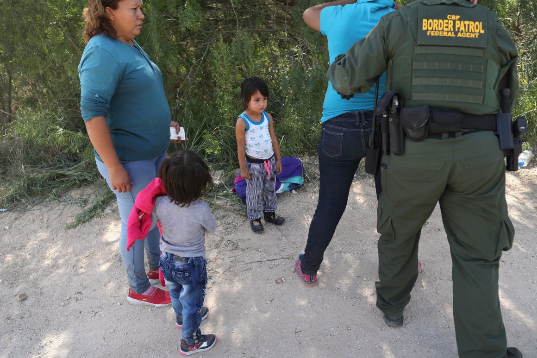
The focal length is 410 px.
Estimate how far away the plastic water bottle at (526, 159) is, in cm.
450.8
